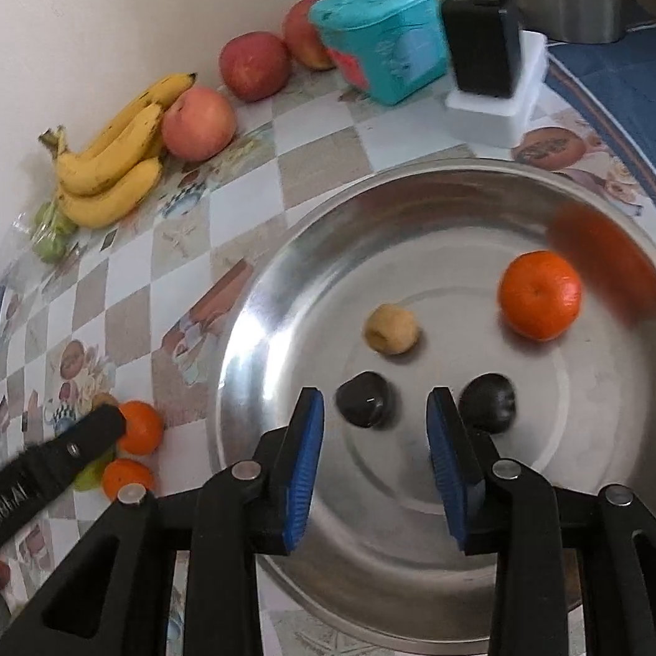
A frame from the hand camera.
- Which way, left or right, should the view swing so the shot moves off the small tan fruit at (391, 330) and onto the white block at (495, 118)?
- right
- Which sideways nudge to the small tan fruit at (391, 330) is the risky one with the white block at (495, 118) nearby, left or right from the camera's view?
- right
